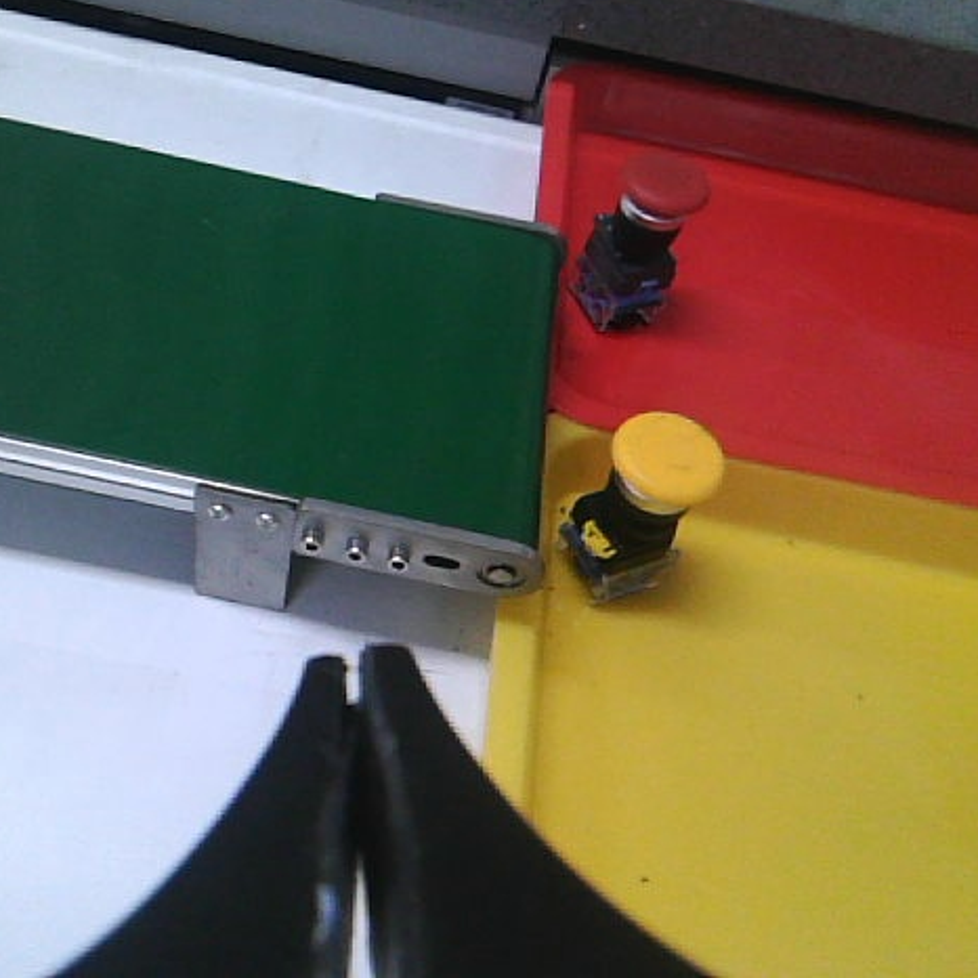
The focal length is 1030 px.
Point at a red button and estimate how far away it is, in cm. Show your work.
Pixel: (668, 185)
Endpoints: (624, 184), (708, 184)
Size in the image = 708 - 624 = 84 px
Physical size ≈ 3.5 cm
Depth = focal length × physical size / size in the image = 1030 × 3.5 / 84 = 42.9 cm
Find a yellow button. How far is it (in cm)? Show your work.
Pixel: (664, 454)
Endpoints: (645, 413), (691, 505)
Size in the image = √((691 - 645)² + (505 - 413)²) = 103 px
Physical size ≈ 3.6 cm
Depth = focal length × physical size / size in the image = 1030 × 3.6 / 103 = 36.0 cm
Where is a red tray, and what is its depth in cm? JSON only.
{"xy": [842, 328], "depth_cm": 50.1}
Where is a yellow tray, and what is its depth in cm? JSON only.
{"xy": [771, 748], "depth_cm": 36.8}
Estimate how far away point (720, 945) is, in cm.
32.6
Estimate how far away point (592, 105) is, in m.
0.561
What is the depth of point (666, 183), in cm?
43.0
